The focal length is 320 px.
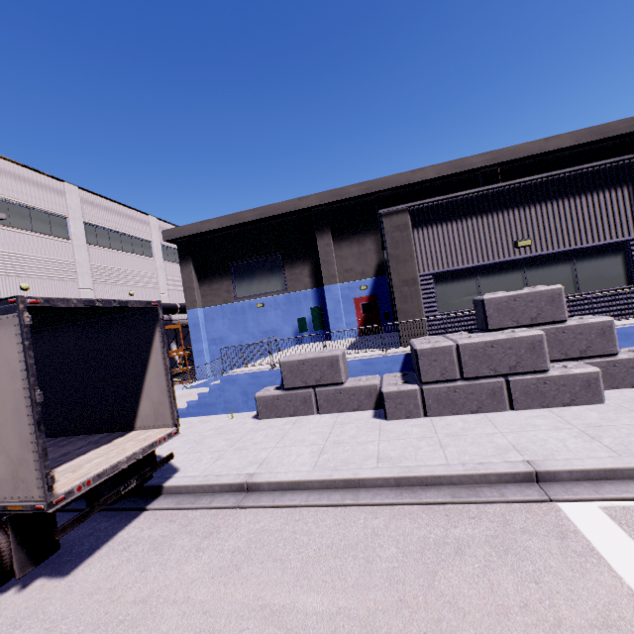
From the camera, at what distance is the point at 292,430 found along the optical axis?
8.64m

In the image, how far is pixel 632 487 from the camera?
15.0ft

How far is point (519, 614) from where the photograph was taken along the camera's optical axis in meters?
3.11

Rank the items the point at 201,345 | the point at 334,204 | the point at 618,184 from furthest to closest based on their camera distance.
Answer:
the point at 201,345 → the point at 334,204 → the point at 618,184

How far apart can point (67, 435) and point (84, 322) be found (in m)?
2.71

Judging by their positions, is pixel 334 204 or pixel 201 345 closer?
pixel 334 204

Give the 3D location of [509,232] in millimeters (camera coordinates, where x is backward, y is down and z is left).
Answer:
(-10883, -2908, -6615)

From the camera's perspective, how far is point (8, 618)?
158 inches

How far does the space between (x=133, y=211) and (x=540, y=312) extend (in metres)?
31.0

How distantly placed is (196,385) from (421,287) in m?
14.3

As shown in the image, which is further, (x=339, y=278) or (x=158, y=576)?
(x=339, y=278)

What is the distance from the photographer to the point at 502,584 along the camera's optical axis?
11.3 feet

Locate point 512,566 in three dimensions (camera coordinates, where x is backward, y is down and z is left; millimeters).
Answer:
(-3662, 2878, -2260)

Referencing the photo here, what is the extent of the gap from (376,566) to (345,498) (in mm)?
1457

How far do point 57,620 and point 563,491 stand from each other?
6.96m

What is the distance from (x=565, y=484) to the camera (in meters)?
4.87

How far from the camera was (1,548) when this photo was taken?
4367 mm

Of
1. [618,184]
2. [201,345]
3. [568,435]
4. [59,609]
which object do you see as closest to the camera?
[59,609]

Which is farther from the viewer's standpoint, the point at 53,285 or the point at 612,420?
the point at 53,285

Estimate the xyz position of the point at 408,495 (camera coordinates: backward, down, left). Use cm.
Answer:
(-520, 293, -150)

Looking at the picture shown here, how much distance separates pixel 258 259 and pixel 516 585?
2056 cm

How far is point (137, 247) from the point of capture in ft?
91.9

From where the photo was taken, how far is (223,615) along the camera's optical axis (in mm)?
3592
